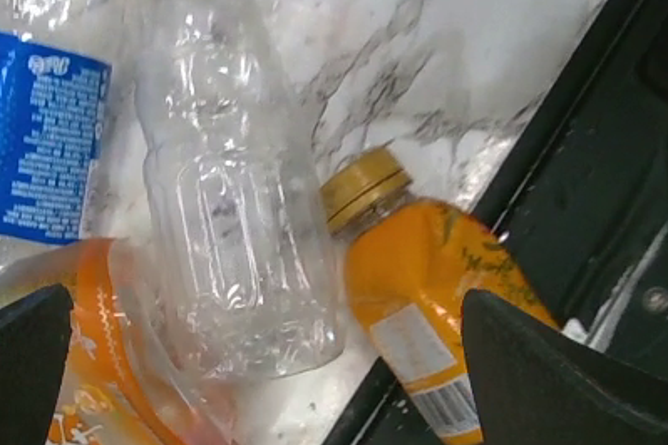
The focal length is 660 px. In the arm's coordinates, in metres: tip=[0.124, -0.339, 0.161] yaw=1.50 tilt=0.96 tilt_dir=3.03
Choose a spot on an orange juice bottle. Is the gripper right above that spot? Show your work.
Orange juice bottle: at (417, 253)
Where the gripper would land: (263, 293)
Gap right in the picture ≈ 0.058 m
Gap up in the picture ≈ 0.015 m
Picture right, in the arm's axes = (cos(yaw), sin(yaw)) = (cos(1.50), sin(1.50)) = (0.071, 0.997)
Picture up, in the arm's axes = (-sin(yaw), cos(yaw)) = (-0.997, 0.071)
Move = gap right × picture right + gap up × picture up = 0.058 × (0.071, 0.997) + 0.015 × (-0.997, 0.071) = (-0.011, 0.059) m
New position = tip + move = (0.124, -0.339) + (-0.011, 0.059) = (0.113, -0.280) m
Length of the move = √((-0.011)² + 0.059²) = 0.060 m
Lined up (within 0.02 m)? 0.060 ≥ 0.02, so no
